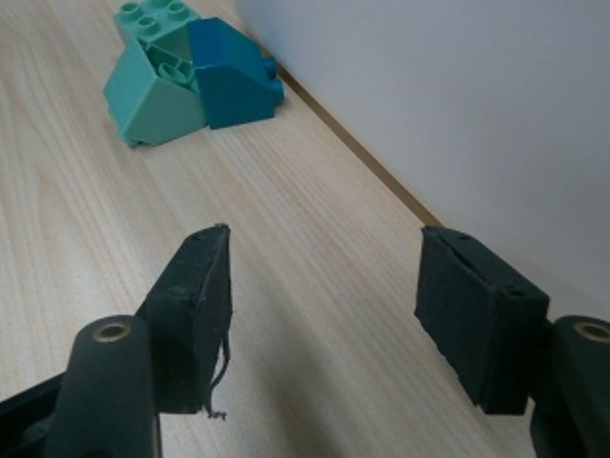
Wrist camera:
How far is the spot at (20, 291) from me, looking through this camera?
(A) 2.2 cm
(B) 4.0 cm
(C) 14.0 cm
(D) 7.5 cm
C
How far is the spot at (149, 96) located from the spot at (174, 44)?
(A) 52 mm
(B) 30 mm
A
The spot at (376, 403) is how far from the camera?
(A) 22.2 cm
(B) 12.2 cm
B
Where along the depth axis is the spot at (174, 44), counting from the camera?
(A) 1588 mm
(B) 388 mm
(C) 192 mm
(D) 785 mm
C
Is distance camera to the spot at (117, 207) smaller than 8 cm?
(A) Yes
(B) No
B
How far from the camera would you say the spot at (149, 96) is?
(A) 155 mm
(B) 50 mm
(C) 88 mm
A
